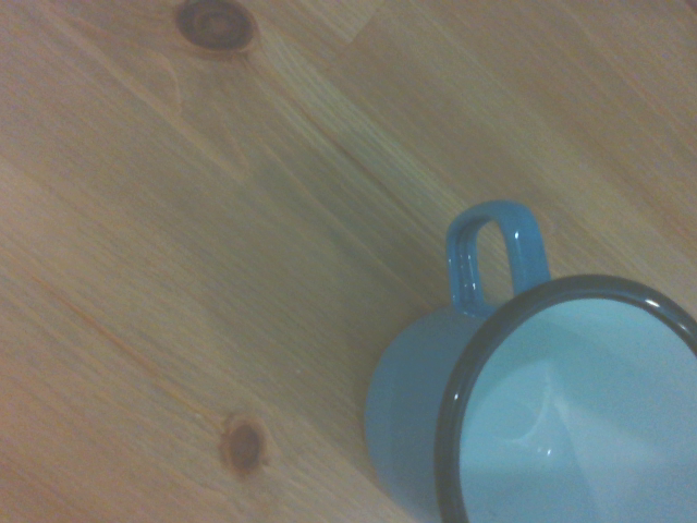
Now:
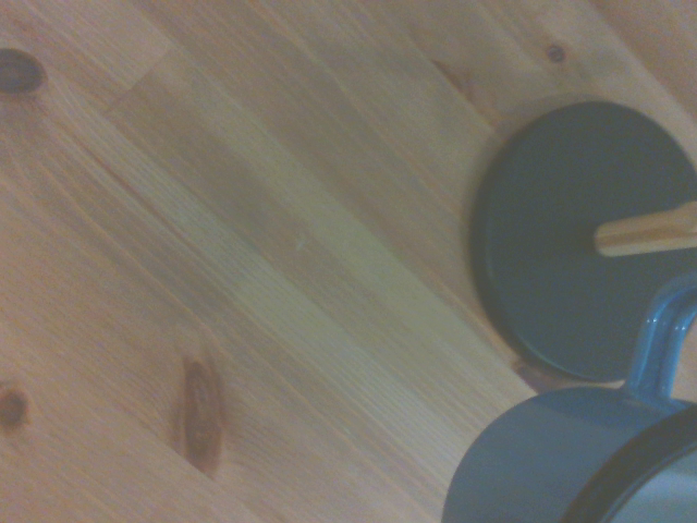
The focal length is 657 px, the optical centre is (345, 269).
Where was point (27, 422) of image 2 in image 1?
[263, 458]
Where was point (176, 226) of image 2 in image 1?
[413, 207]
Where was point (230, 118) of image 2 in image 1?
[463, 72]
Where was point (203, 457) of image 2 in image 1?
hidden
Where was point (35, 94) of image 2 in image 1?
[246, 51]
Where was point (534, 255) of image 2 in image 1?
out of view
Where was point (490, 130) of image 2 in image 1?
out of view
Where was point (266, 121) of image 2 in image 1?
[503, 74]
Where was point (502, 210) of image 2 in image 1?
out of view
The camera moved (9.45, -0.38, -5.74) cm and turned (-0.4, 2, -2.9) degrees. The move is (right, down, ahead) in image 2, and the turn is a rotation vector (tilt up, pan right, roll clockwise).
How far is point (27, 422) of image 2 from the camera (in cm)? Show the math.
Same point in image 1: (263, 458)
Lens distortion: small
Corrected for the turn = (263, 458) rotated by (0.4, -2, 2.9) degrees = (230, 449)
Parallax in x = 230 - 27 = 203 px
Pixels from centre = 230 - 345 = -115 px
Depth = (focal length · move right - pixels from centre · move ahead) / parallax = (657 · 9.45 - (-115) · (-5.74)) / 203 = (6208.65 - 660.1) / 203 = 5548.55 / 203 = 27.3 cm
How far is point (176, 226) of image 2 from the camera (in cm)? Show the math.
Same point in image 1: (413, 207)
Lens distortion: small
Corrected for the turn = (413, 207) rotated by (0.4, -2, 2.9) degrees = (393, 206)
Parallax in x = 393 - 176 = 217 px
Pixels from centre = 393 - 345 = 48 px
Depth = (focal length · move right - pixels from centre · move ahead) / parallax = (657 · 9.45 - 48 · (-5.74)) / 217 = (6208.65 - (-275.52)) / 217 = 6484.17 / 217 = 29.9 cm
